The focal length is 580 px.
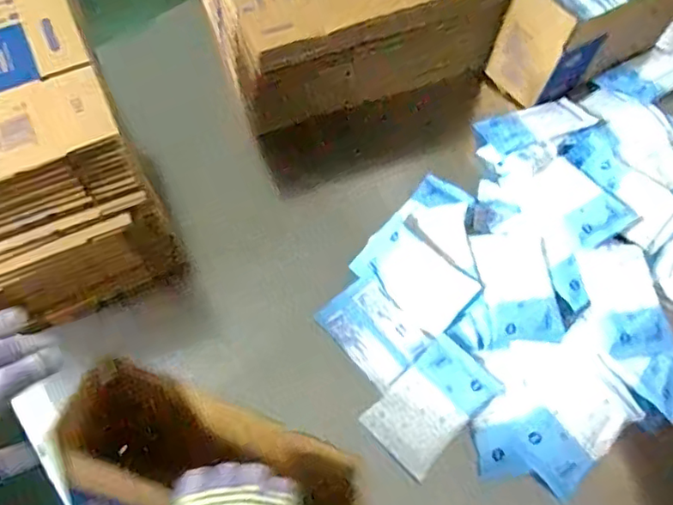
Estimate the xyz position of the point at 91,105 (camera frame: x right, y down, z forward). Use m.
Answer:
(-0.227, -0.137, 0.541)

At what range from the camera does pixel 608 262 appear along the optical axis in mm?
698

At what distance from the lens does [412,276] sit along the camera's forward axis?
68.5 cm

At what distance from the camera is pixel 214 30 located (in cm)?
85.8

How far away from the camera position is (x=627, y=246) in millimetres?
712

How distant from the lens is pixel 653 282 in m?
0.70

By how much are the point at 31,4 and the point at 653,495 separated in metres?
0.97

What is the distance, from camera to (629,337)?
0.66 m

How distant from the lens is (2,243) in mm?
567

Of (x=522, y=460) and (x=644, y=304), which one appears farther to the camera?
(x=644, y=304)

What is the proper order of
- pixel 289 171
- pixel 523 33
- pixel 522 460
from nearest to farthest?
1. pixel 522 460
2. pixel 523 33
3. pixel 289 171

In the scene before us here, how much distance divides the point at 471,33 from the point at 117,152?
52.8 cm

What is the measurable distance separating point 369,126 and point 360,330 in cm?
38.0

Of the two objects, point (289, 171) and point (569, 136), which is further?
point (289, 171)

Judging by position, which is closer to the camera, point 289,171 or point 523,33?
point 523,33

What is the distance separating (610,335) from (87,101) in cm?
60.1

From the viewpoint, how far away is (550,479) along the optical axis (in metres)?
0.61

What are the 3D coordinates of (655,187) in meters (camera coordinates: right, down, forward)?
(0.410, -0.083, 0.751)

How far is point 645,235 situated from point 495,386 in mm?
289

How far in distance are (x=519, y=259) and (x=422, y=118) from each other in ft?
1.11

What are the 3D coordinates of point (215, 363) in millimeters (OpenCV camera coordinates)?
(-186, 170, 893)

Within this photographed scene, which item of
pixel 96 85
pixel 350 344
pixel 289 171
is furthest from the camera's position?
pixel 289 171

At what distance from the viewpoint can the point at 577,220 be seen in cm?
71.5
